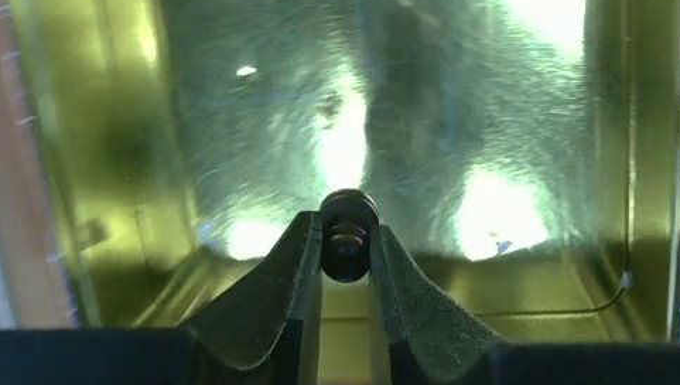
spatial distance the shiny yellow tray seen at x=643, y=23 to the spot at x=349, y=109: 92 mm.
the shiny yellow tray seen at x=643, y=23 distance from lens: 168 mm.
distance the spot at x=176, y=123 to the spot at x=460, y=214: 103 mm.
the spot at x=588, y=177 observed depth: 197 mm.
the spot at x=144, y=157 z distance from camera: 218 mm.
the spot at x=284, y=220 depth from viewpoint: 219 mm.
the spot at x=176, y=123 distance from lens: 213 mm.
